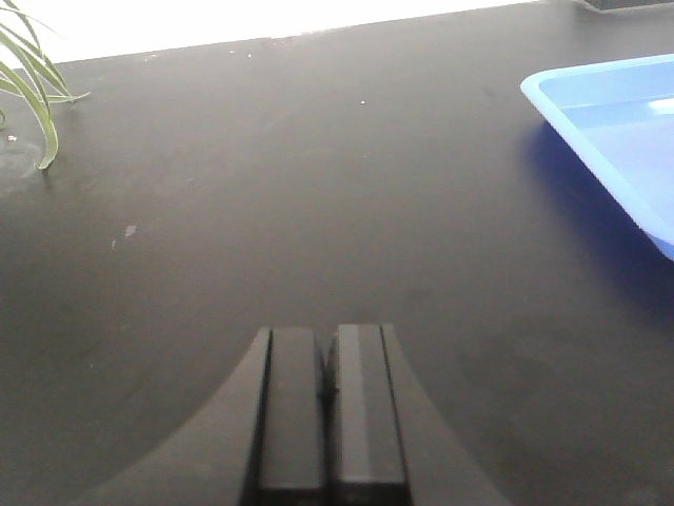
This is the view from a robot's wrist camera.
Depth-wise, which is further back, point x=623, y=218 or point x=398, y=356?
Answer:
point x=623, y=218
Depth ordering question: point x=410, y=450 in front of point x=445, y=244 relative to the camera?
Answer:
yes
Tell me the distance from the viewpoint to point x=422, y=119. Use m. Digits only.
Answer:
0.492
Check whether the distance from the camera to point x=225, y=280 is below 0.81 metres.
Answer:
yes
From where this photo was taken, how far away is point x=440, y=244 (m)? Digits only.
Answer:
0.340
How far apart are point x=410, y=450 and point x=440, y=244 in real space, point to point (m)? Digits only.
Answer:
0.274
